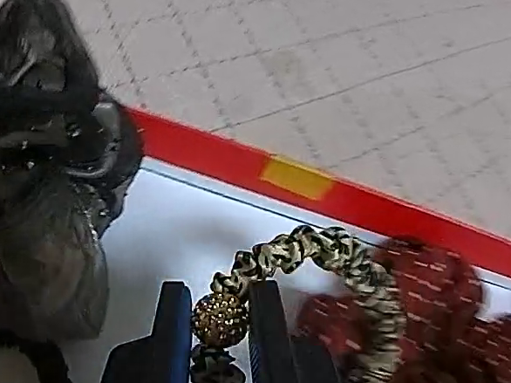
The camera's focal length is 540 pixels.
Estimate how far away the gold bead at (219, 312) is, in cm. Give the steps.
Real size: about 1.3 cm
Endpoints: (219, 292), (219, 347)
Size in the image = 347 - 292 = 55 px
Distance = focal length * real size / size in the image = 540 * 1.3 / 55 = 12.8 cm
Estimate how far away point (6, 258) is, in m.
0.112
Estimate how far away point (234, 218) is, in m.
0.200
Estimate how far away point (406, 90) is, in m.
0.280
